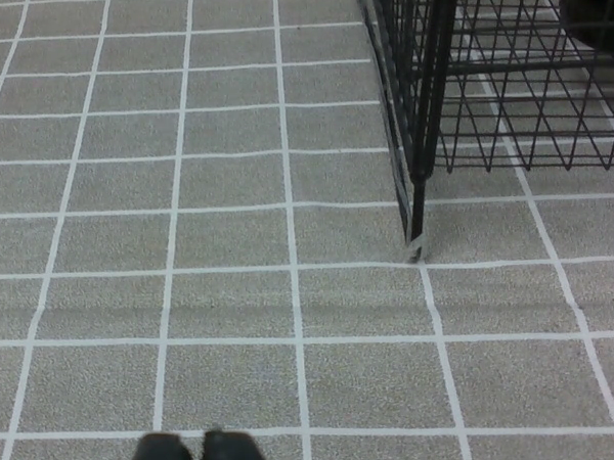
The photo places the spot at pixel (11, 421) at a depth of 28.6 cm.
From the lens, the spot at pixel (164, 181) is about 39.0 cm away.
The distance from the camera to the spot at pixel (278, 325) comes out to 32.6 cm.
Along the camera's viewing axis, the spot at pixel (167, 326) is 32.2 cm out.
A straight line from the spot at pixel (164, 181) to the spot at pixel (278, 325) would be 9.8 cm long.
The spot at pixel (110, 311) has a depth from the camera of 32.7 cm.
